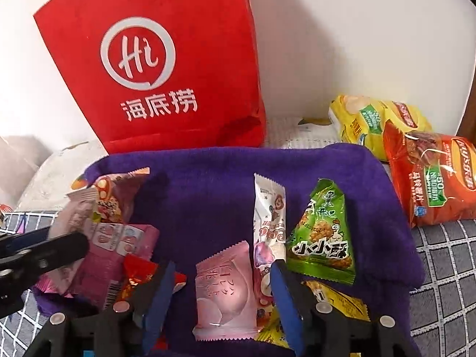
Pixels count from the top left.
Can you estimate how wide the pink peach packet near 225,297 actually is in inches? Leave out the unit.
1.6

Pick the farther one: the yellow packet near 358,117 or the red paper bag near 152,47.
yellow packet

